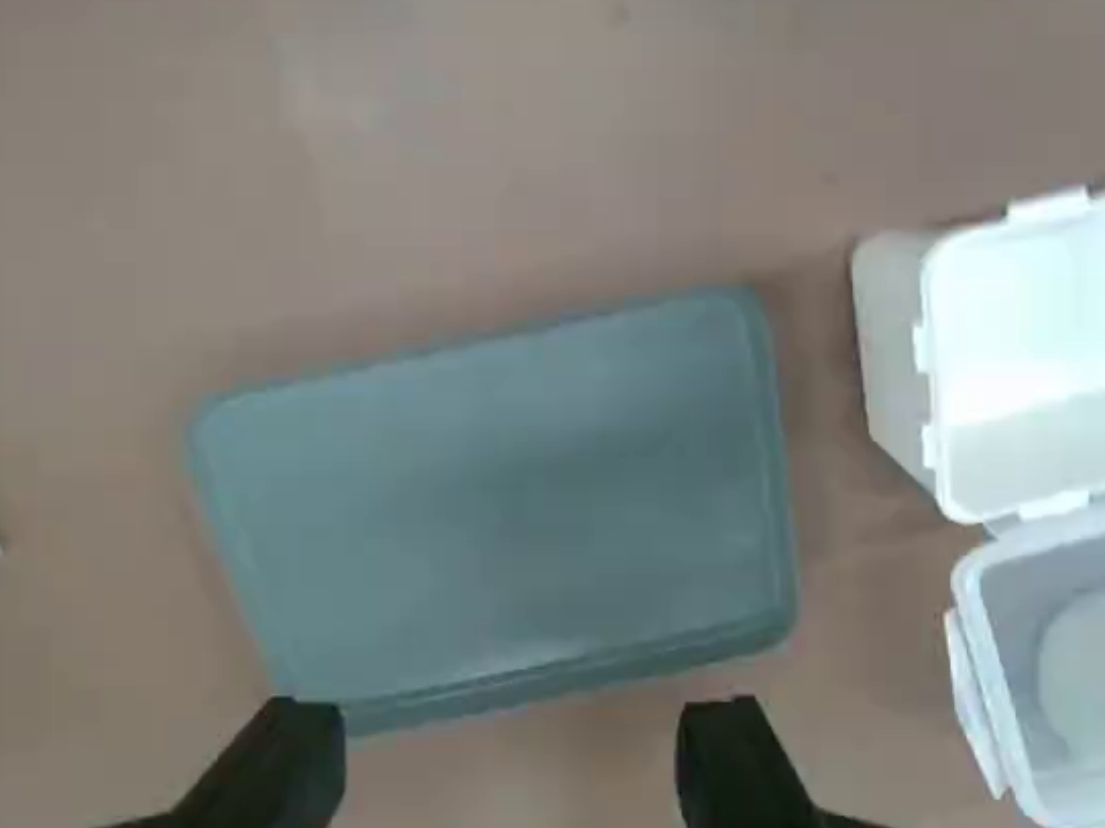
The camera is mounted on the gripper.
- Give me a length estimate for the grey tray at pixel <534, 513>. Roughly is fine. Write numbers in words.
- Thirty-five centimetres.
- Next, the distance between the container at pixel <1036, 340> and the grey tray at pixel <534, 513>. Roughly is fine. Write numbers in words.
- Thirty-three centimetres.
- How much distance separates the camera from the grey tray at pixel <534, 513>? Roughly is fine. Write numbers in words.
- Forty-nine centimetres.
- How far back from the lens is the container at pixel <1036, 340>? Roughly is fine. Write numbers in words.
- Forty-eight centimetres.
